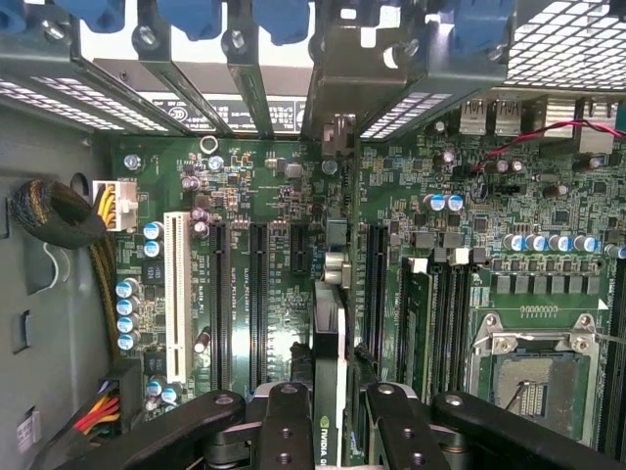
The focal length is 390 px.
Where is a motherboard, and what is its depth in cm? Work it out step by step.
Pixel: (472, 266)
Opposite edges: (120, 302), (616, 293)
Size in the image = sqrt((616 - 120)^2 + (302 - 293)^2) = 496 px
Physical size: about 27.1 cm
Depth = focal length * physical size / size in the image = 390 * 27.1 / 496 = 21.3 cm
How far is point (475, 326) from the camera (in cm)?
21.3
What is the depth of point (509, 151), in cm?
20.2
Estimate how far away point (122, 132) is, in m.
0.19
